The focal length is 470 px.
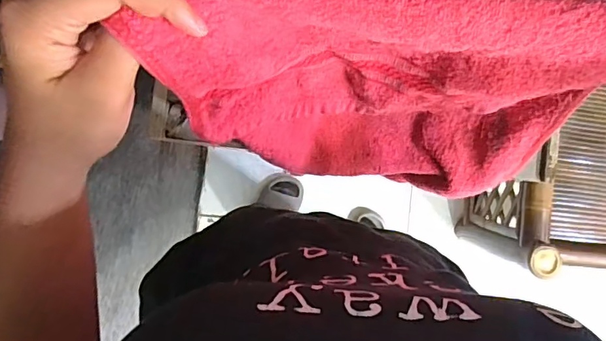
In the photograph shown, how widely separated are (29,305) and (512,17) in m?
0.289

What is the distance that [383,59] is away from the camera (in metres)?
0.303

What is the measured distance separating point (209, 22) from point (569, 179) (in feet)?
3.576

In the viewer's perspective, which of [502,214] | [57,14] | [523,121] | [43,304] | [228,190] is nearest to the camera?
[57,14]

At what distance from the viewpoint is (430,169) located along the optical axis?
46.0 centimetres

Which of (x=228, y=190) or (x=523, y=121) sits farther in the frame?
(x=228, y=190)

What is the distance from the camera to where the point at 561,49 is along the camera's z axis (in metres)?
0.224

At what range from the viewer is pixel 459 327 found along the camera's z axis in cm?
20.6

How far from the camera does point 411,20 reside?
0.218 meters

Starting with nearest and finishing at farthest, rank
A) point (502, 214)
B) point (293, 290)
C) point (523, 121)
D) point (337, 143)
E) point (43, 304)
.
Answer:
point (293, 290) < point (43, 304) < point (523, 121) < point (337, 143) < point (502, 214)

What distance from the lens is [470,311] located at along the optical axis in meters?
0.215

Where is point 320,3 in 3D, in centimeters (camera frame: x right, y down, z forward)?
(0.9, -7.7, 21.6)

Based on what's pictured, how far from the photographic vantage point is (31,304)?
0.274 metres

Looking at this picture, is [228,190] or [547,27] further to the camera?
[228,190]

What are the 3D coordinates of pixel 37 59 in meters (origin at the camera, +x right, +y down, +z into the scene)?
(-0.107, -0.045, 0.203)

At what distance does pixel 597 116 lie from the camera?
1.000m

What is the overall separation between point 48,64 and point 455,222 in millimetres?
1273

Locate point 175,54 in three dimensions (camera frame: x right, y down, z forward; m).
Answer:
(-0.060, -0.055, 0.229)

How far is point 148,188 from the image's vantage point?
950 mm

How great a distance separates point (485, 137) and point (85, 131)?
12.28 inches

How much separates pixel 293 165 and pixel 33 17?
0.269 metres

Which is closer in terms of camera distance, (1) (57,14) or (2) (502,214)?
(1) (57,14)

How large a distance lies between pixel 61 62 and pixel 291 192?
1.090 m
